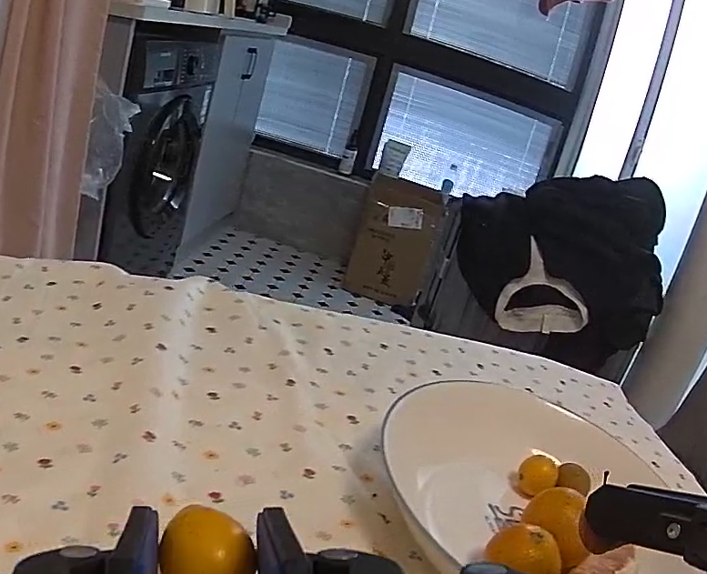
what depth is pixel (x=664, y=521) at
Reply in plain English.
The depth is 0.19 metres.

Which is the more faraway one, pixel (x=419, y=86) or pixel (x=197, y=309)? Reply in plain English.
Farther: pixel (x=419, y=86)

pixel (x=388, y=286) further from lens than pixel (x=697, y=330)
True or false?
true

Determine whether pixel (x=683, y=281) is located at a distance greater than 1.9 metres from the camera. True or false?
false

Checking: how far is pixel (x=691, y=267) from my camera right now? Reply in plain English.
Approximately 1.29 metres.

Measure the straight-line distance from pixel (x=197, y=309) to pixel (x=388, y=286). Reply in plain English.
Around 2.13 metres.

